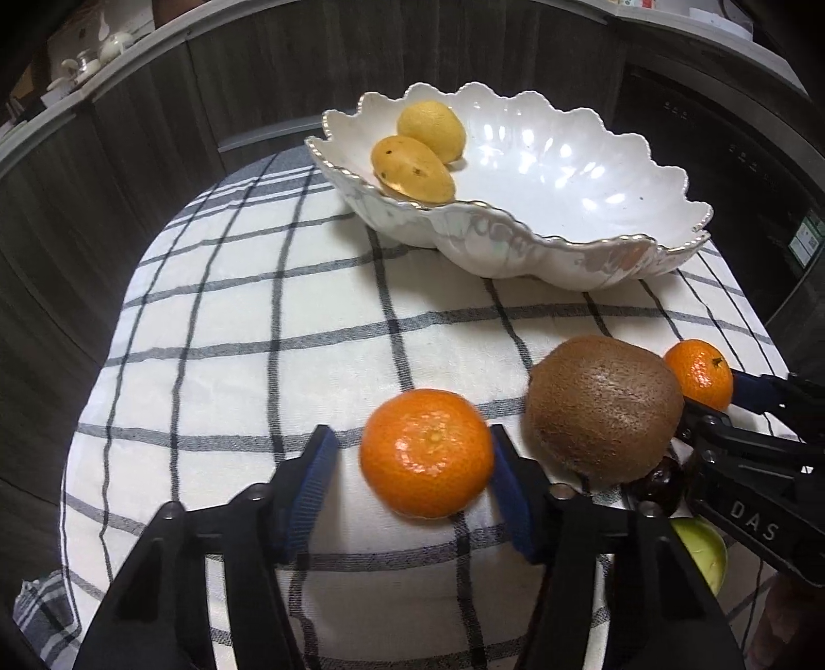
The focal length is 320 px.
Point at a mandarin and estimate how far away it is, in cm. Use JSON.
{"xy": [425, 445], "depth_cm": 9.3}
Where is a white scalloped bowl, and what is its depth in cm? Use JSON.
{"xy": [565, 201], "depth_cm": 22.0}
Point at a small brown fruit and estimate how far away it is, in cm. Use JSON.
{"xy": [606, 403], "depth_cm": 8.6}
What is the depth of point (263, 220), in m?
0.221
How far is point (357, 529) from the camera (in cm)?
10.6
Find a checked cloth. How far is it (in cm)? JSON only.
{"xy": [270, 317], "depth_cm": 16.4}
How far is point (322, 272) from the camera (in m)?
0.183
